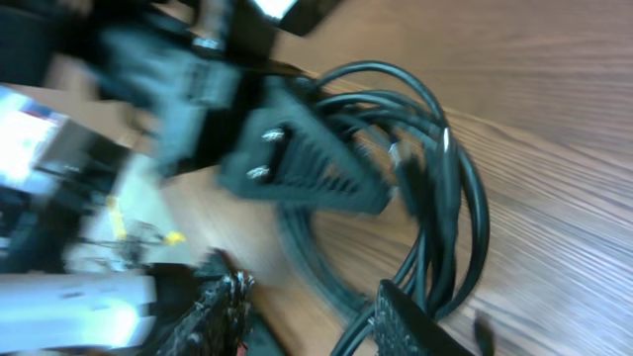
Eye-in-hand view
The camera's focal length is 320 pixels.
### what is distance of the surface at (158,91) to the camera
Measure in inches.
Somewhere near 6.4 in.

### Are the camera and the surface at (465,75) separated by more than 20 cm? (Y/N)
Y

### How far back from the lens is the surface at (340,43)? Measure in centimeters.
The depth is 60.9 cm.

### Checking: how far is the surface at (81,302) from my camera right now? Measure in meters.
0.286 m from the camera.

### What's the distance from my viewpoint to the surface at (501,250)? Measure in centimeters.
The camera is 31.0 cm from the surface at (501,250).

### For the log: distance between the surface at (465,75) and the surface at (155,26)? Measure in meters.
Best guess: 0.376 m.

